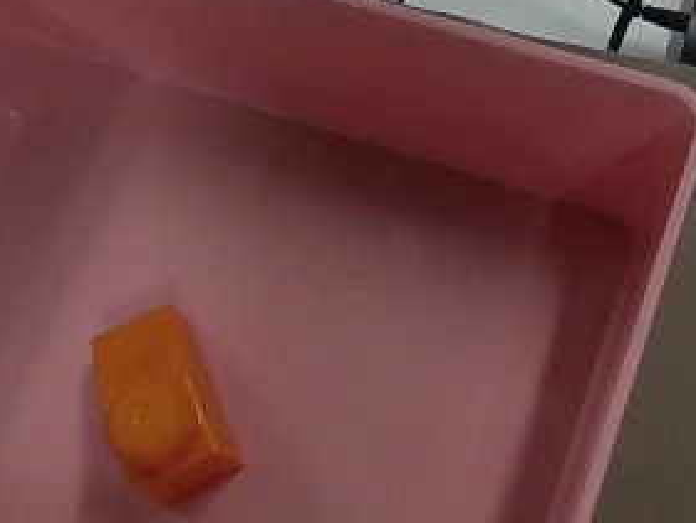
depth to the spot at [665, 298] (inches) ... 16.5
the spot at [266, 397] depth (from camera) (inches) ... 16.8
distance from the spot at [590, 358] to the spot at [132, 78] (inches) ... 8.5
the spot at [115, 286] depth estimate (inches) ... 17.7
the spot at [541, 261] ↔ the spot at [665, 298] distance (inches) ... 1.9
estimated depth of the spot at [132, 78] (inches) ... 18.7
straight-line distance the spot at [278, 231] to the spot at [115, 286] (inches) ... 2.6
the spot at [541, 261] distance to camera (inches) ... 16.8
